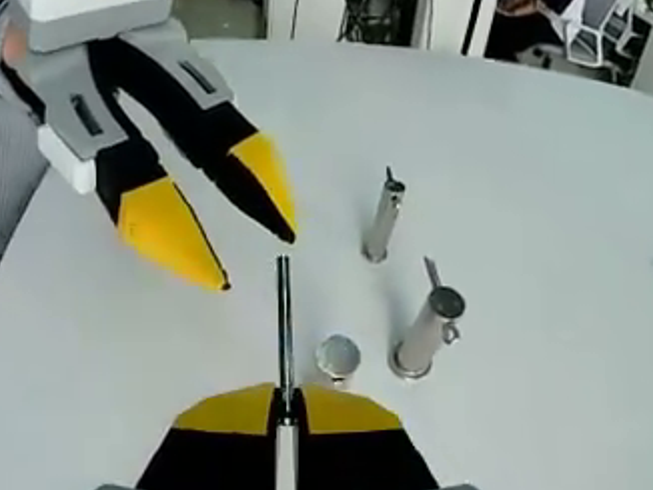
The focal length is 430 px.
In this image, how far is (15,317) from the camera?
21.6 cm

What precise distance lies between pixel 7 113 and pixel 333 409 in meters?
0.363

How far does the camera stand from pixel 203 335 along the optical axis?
238 mm

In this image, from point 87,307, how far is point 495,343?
26.3cm

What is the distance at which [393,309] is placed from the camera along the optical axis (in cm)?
27.0

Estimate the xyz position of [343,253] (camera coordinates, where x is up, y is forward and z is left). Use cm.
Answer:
(-0.6, 29.7, -1.2)

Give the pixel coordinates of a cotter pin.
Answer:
(283,309)

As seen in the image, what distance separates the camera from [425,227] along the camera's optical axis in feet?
1.069

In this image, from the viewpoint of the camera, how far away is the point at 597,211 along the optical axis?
1.235 ft

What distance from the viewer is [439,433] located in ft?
0.707

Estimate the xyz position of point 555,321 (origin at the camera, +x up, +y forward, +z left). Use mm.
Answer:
(-59, 277, -170)

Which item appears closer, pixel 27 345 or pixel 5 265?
pixel 27 345

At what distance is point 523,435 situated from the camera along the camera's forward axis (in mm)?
217

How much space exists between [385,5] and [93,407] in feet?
8.914

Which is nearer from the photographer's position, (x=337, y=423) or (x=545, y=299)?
(x=337, y=423)

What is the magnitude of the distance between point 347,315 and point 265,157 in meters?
0.124

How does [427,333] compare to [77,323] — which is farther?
[77,323]

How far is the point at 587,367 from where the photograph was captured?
0.826 feet
